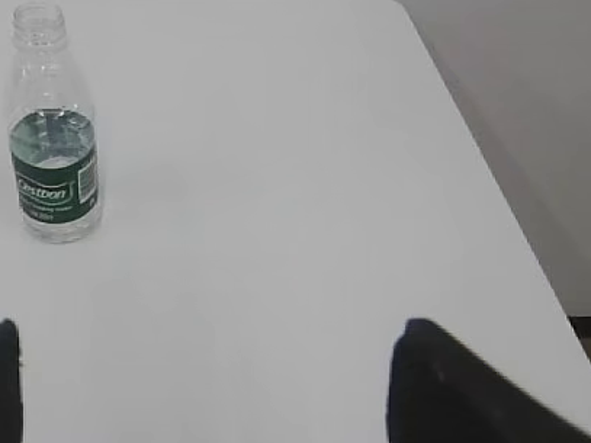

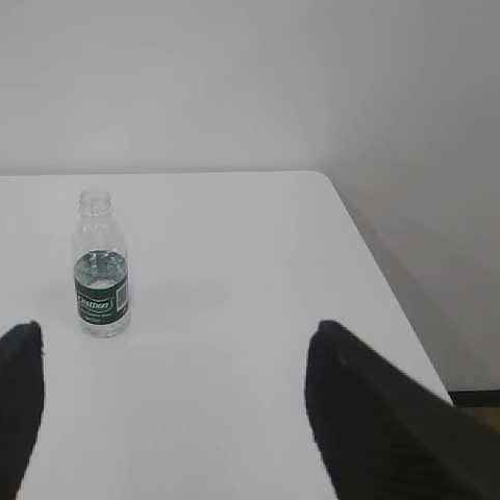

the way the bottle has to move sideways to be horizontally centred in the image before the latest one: right.
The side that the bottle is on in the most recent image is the left.
